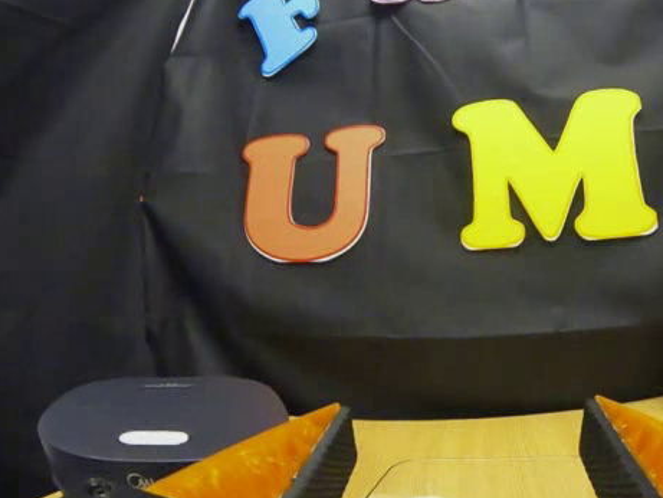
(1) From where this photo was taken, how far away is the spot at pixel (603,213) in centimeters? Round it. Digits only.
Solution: 62
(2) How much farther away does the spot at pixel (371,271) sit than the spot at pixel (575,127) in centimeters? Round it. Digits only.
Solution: 17
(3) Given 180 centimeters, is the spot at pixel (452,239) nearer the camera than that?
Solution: Yes
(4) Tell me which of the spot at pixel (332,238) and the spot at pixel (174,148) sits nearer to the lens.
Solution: spot at pixel (332,238)
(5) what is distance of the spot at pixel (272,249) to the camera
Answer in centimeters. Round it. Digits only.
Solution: 90
